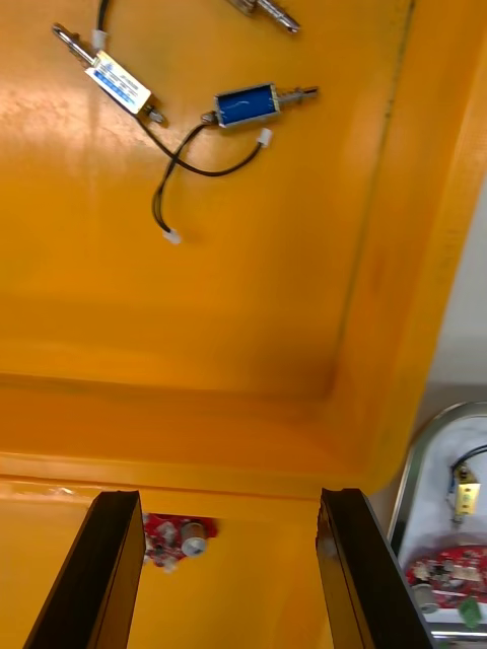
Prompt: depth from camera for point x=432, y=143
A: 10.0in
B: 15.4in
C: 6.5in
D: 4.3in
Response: C

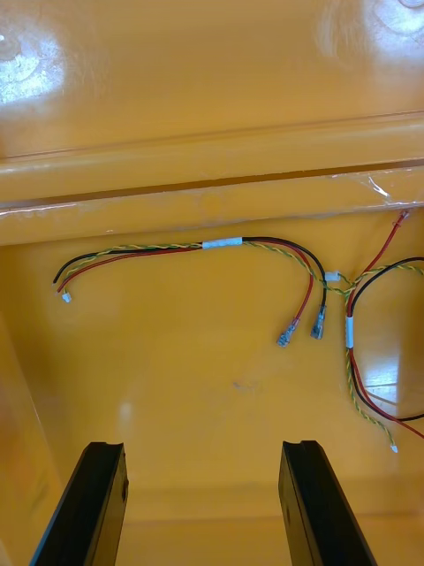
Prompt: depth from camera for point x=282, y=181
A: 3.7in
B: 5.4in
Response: B

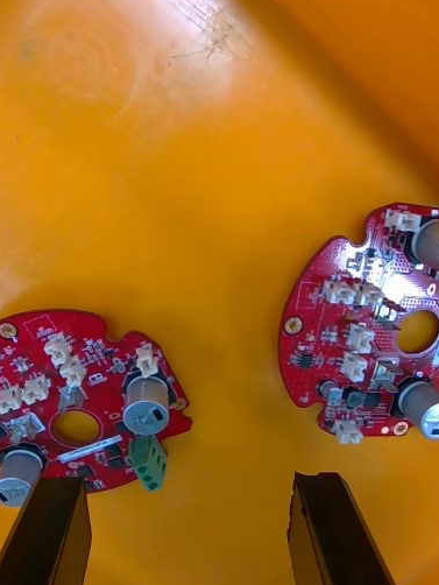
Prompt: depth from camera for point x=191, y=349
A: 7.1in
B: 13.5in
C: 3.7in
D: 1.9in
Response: A

